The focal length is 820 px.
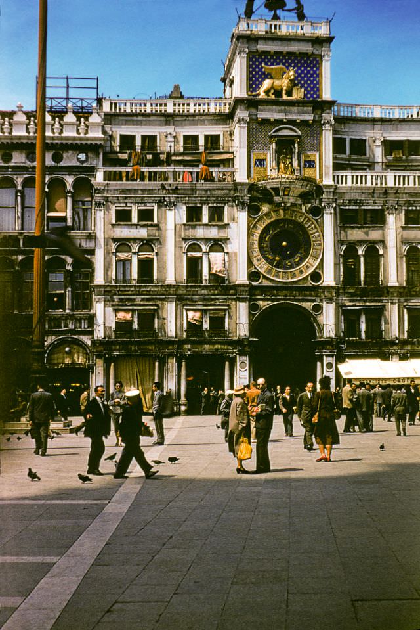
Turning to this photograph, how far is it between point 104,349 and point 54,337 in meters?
6.02

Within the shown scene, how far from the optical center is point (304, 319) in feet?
44.4

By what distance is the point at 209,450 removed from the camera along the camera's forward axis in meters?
18.2

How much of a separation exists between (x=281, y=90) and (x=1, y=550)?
25.4 metres

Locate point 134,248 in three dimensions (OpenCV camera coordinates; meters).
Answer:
(-2.58, -2.26, 27.97)

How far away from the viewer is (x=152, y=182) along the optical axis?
31547mm

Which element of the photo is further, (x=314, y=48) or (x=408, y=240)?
(x=408, y=240)

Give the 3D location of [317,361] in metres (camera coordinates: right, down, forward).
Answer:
(1.91, 0.83, 14.59)

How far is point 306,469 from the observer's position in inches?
587

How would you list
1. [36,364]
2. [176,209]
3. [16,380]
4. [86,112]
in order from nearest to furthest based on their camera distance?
[16,380]
[36,364]
[86,112]
[176,209]

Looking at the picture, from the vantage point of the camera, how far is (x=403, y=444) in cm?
1978

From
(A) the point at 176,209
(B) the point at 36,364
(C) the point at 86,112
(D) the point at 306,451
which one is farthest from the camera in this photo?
(A) the point at 176,209

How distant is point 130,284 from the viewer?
28531 mm

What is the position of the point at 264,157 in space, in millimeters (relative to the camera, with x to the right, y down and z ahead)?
(2363, -6791, 35375)

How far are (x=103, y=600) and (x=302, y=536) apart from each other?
309 cm

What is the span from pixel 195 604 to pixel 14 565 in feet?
7.23

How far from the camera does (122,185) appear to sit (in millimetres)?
28891

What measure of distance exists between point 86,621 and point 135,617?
1.04 feet

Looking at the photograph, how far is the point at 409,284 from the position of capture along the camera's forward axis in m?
12.8

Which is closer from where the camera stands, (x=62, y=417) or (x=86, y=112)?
(x=62, y=417)

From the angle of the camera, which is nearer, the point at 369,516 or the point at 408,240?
the point at 369,516

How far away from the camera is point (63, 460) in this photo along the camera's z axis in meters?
16.0

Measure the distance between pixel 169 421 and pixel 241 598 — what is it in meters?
17.3
